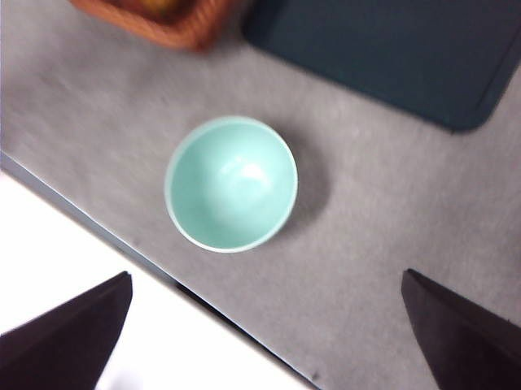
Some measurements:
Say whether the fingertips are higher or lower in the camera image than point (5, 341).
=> Higher
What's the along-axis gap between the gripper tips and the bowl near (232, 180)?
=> 0.242 m
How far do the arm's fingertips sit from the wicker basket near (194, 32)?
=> 0.304 m
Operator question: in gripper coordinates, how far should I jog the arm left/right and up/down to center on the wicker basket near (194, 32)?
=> Left by 0.070 m, up by 0.089 m
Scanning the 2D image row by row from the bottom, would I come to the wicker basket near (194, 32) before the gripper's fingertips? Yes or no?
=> No
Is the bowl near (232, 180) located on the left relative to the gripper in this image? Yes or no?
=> Yes
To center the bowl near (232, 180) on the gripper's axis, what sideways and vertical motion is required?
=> Left by 0.035 m, down by 0.048 m
